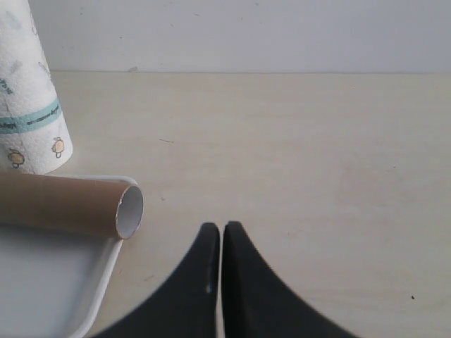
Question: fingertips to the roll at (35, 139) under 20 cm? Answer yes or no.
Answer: no

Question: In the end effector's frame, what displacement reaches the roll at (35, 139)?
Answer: left: 21.0 cm, down: 5.0 cm, forward: 27.9 cm

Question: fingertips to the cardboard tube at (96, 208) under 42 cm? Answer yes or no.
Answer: yes

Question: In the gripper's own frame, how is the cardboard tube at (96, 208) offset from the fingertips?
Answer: left: 10.7 cm, down: 7.4 cm, forward: 16.3 cm

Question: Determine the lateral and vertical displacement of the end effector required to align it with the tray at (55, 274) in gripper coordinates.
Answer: left: 14.6 cm, down: 13.4 cm

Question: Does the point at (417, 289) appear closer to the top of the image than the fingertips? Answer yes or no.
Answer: no

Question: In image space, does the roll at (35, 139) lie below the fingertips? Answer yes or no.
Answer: no

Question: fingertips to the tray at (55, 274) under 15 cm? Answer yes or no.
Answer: no

